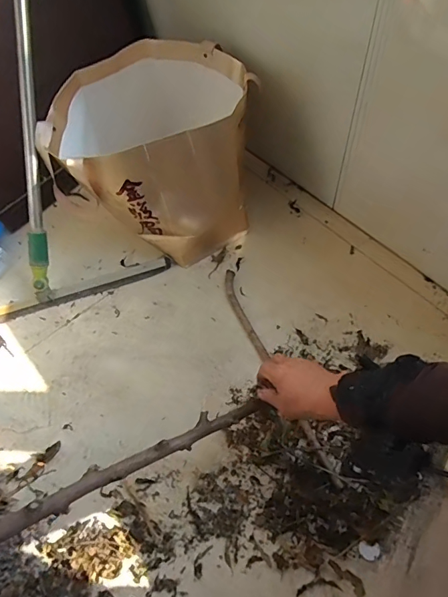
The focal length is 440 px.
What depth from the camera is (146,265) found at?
87.7 cm

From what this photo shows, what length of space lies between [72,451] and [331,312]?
1.657ft

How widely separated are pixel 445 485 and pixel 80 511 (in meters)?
0.543

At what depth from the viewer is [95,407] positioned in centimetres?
73.8

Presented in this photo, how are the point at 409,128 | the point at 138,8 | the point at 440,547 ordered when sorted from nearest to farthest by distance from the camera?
the point at 440,547, the point at 409,128, the point at 138,8

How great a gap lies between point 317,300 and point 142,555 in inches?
19.95

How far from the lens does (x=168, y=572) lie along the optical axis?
0.604m

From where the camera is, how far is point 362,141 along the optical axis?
0.745m

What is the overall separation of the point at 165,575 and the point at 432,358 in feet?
1.777

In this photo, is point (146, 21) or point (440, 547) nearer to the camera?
point (440, 547)

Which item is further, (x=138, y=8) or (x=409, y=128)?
(x=138, y=8)

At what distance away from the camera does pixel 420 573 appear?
0.588 meters

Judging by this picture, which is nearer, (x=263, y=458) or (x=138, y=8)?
(x=263, y=458)

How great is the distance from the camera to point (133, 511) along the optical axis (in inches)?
25.52

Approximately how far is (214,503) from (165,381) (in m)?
0.214

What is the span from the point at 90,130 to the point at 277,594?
0.864 metres

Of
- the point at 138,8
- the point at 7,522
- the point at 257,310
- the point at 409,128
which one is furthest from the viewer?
the point at 138,8

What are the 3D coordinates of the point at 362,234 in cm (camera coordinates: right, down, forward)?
(28.2, -13.2, 89.0)

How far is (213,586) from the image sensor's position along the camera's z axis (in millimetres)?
595

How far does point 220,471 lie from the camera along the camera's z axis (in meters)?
0.670

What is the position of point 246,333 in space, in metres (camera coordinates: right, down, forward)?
(0.041, 0.064, 0.789)

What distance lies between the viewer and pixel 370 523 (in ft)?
2.014

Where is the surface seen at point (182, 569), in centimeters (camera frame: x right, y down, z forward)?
(-5.8, 37.8, 60.6)
